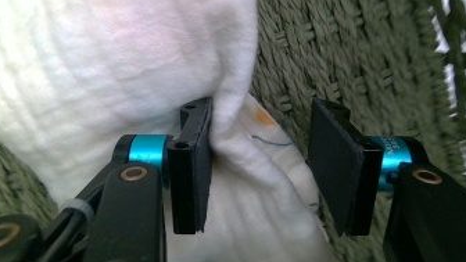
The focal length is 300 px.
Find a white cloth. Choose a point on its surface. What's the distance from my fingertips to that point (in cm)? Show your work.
Where the fingertips would meet: pixel (258, 129), depth ≈ 11.4 cm
White cloth: pixel (113, 25), depth ≈ 8.1 cm
Ahead = object depth - fingertip depth = 8.1 - 11.4 = -3.3 cm
Right of the fingertips ≈ -4.2 cm
Down from the fingertips ≈ -3.0 cm
Distance = sqrt(ahead^2 + right^2 + down^2) = sqrt((-3.3)^2 + (-4.2)^2 + (-3.0)^2) = 6.1 cm
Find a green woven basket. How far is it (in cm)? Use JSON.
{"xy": [354, 11], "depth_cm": 11.0}
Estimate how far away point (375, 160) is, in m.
0.068
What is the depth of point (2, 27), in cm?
8.1
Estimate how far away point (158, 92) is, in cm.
8.6
